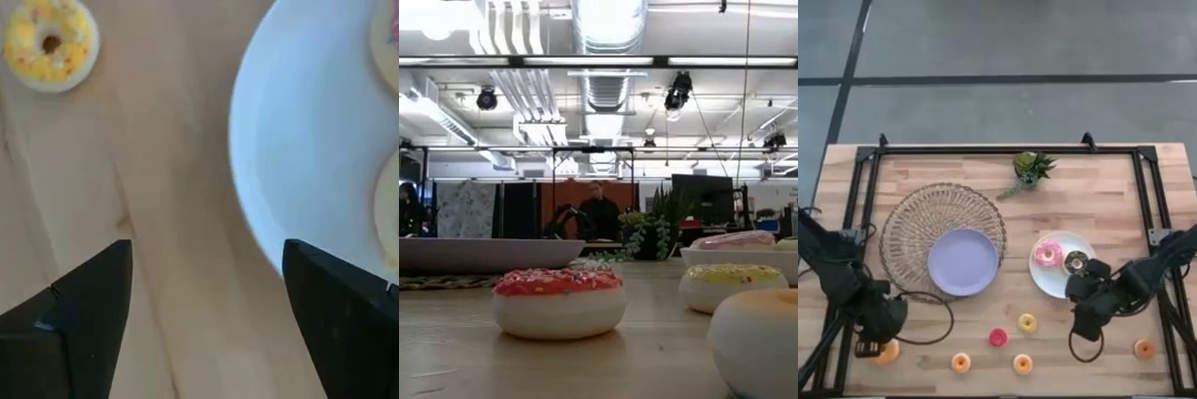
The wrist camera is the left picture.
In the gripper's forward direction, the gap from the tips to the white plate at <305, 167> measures 7.6 cm.
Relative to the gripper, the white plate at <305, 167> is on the right.
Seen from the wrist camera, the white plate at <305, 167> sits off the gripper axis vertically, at 0.7 cm up.
